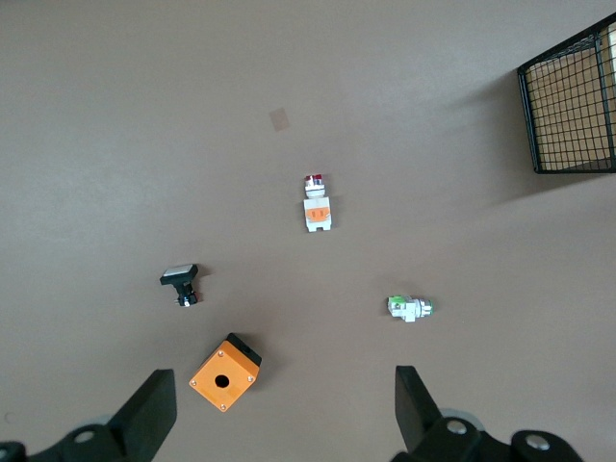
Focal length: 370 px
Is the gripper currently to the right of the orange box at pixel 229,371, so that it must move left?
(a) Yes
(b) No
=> a
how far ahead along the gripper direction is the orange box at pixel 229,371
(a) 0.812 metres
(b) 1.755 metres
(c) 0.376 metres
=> c
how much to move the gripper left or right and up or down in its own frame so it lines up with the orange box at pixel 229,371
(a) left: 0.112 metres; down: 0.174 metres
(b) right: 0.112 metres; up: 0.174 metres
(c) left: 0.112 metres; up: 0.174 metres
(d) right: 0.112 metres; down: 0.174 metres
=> a
